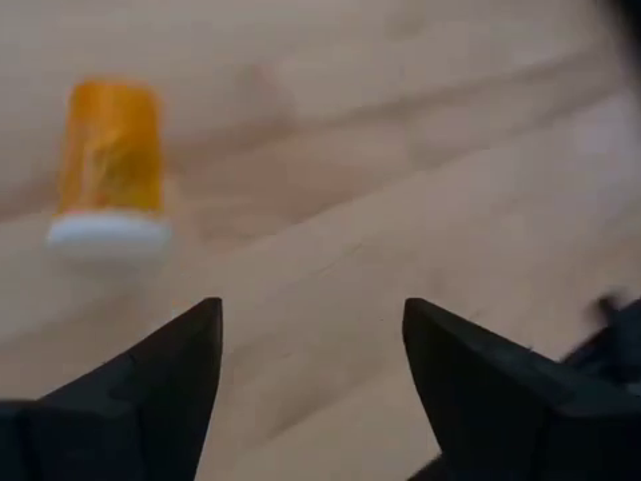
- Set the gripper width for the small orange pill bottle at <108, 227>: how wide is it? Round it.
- 4 centimeters
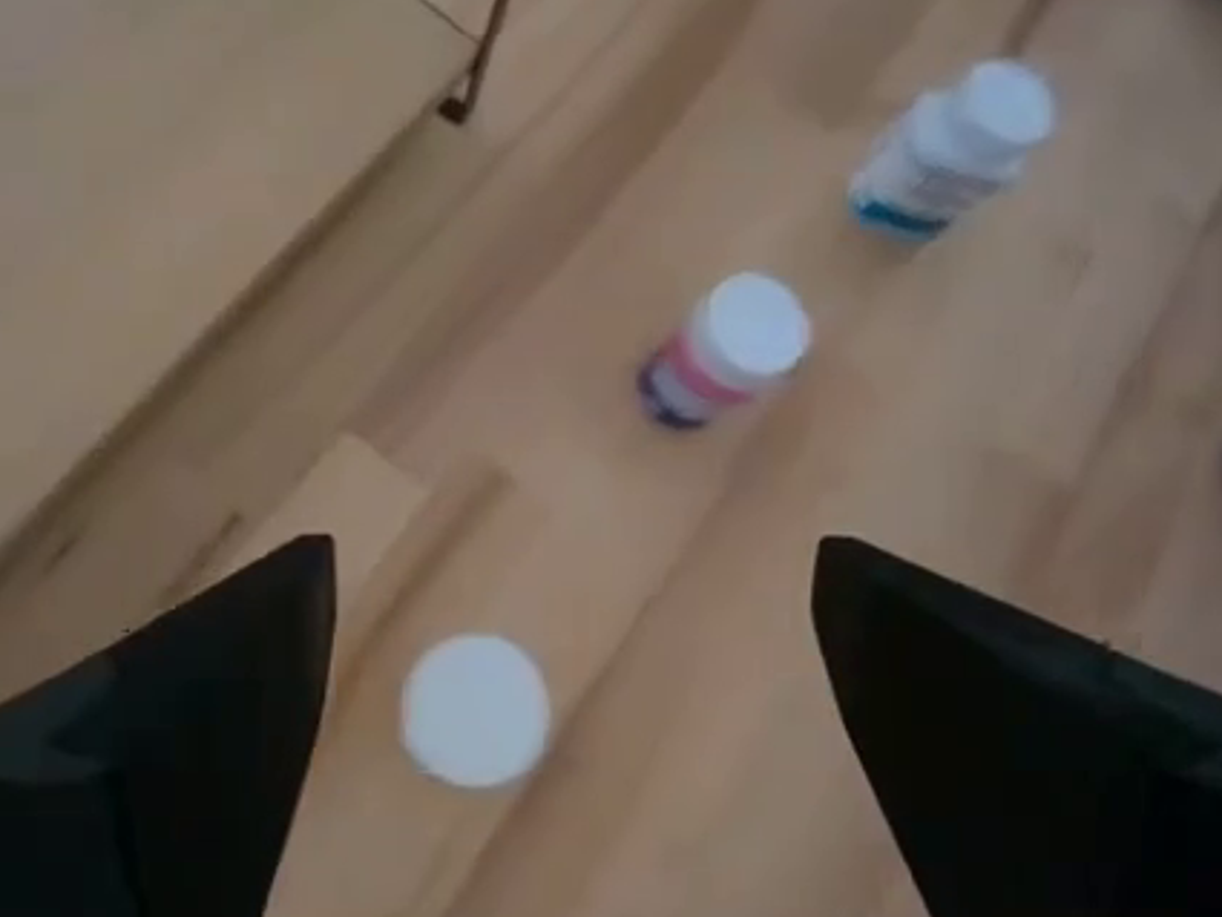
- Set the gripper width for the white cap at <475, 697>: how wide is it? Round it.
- 4 centimeters
